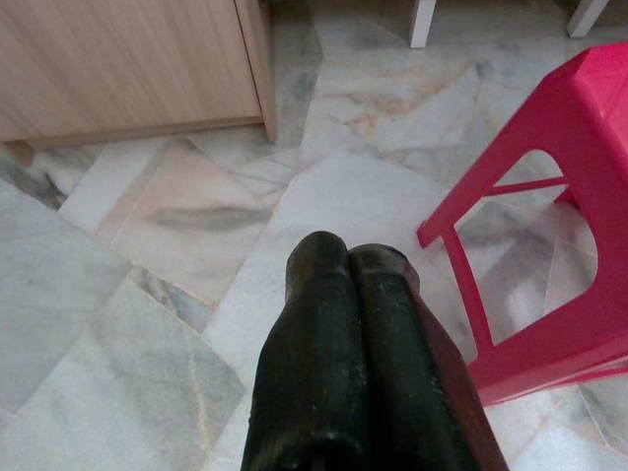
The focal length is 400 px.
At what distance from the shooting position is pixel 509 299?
0.711m

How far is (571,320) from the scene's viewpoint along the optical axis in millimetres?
390

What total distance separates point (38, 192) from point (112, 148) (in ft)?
0.586

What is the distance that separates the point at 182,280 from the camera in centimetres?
76.4

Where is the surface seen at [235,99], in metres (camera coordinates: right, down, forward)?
(-0.148, -0.258, 0.757)

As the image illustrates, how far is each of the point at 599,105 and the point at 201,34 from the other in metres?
0.546

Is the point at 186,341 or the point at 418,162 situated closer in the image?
the point at 186,341

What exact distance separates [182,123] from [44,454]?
2.053ft

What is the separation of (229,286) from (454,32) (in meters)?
0.829

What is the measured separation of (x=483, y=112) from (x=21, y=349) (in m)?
1.039

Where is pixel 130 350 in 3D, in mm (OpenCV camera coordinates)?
(-324, 204, 711)

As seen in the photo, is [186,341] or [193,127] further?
[193,127]

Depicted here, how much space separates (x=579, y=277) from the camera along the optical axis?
71.8cm

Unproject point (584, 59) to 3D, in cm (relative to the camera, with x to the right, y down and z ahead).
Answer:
(25.4, -16.6, 37.2)

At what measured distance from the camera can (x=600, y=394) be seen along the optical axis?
2.104 ft

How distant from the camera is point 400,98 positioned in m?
0.919

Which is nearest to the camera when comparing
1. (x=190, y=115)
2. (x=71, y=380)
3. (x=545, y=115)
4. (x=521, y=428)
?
(x=545, y=115)

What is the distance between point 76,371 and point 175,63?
1.833 feet

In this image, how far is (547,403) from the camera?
2.096ft

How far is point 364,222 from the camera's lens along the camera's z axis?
79.5 cm

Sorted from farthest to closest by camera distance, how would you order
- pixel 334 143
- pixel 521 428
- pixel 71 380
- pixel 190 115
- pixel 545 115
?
pixel 334 143 → pixel 190 115 → pixel 71 380 → pixel 521 428 → pixel 545 115

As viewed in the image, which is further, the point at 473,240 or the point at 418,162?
the point at 418,162

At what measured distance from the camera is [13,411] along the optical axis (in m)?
0.678
